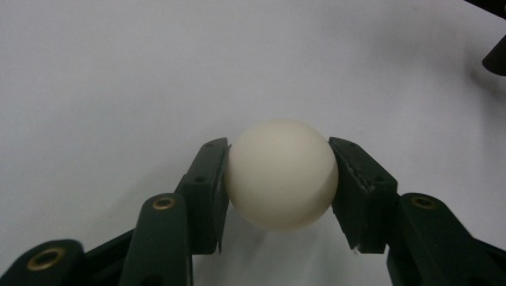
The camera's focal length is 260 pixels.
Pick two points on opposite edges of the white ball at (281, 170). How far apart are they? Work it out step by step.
Real size ≈ 3.2 cm
Endpoints: (281, 119), (281, 229)
Size in the image = 229 - 119 = 110 px
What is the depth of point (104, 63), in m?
0.15
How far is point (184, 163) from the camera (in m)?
0.13
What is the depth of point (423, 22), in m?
0.27
